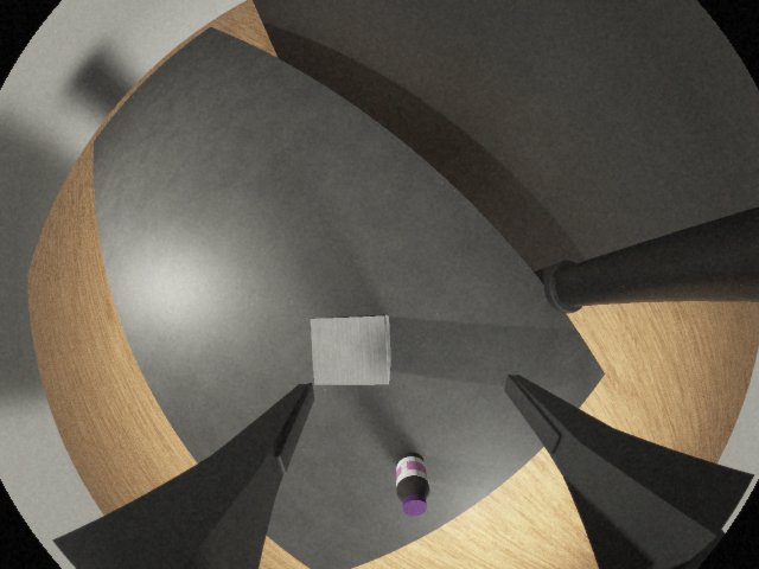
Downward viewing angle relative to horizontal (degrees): 82
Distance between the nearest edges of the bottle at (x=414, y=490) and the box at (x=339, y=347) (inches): 6.3
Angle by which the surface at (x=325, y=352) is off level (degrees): 0
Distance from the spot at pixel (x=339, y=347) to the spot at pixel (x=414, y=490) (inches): 8.7
